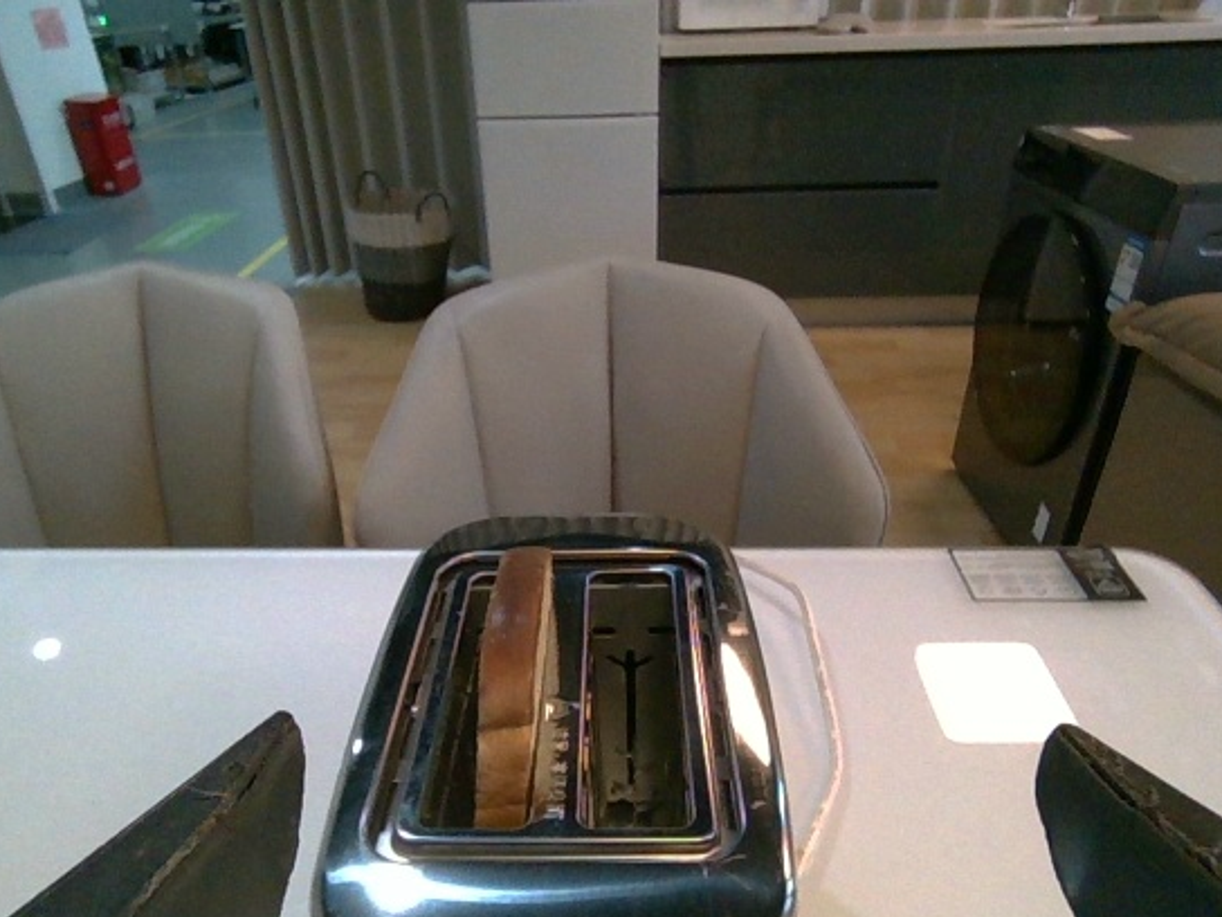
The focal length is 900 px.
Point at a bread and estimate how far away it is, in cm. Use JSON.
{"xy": [520, 673], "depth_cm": 30.2}
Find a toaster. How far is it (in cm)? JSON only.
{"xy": [551, 900], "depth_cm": 26.5}
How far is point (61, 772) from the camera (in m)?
0.569
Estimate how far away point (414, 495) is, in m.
0.832
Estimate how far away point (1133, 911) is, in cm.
8.4
